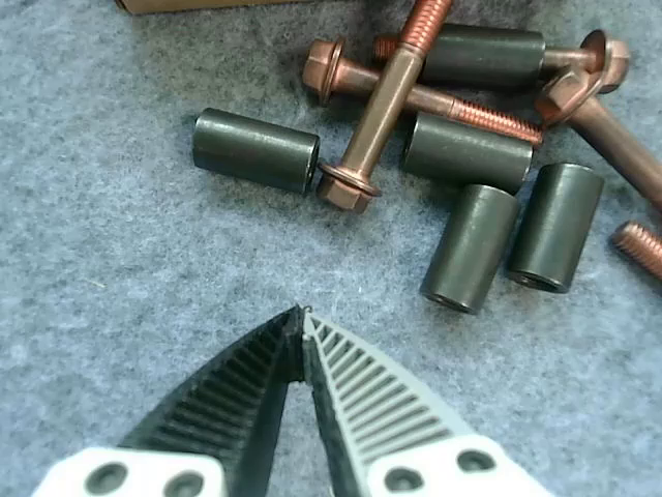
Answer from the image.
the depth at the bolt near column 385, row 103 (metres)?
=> The bolt near column 385, row 103 sits about 0.128 metres away.
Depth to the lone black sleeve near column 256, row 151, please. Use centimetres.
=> Maybe 12.8 centimetres.
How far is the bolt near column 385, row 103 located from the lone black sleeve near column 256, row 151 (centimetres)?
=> It's about 3.8 centimetres.
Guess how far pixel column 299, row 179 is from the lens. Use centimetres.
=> About 12.9 centimetres.
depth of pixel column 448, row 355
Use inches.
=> Around 5.4 inches.
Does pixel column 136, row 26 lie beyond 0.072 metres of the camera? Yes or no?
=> Yes.
